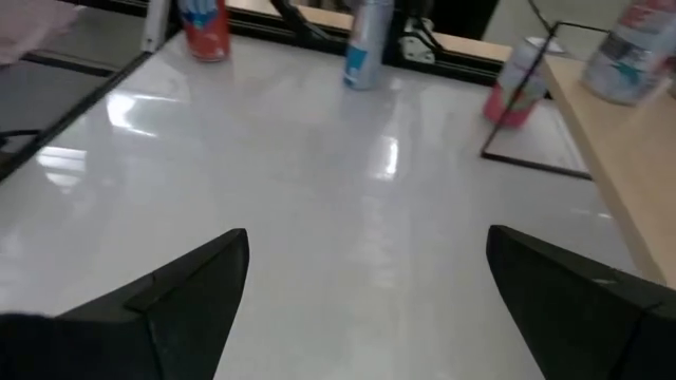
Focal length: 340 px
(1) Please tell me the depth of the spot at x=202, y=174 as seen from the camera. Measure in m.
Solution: 0.378 metres
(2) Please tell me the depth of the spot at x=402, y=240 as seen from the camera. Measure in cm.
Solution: 35.3 centimetres
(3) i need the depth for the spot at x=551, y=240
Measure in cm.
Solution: 37.9 centimetres
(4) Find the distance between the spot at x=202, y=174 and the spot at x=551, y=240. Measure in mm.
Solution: 395 millimetres
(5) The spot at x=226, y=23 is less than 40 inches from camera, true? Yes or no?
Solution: yes
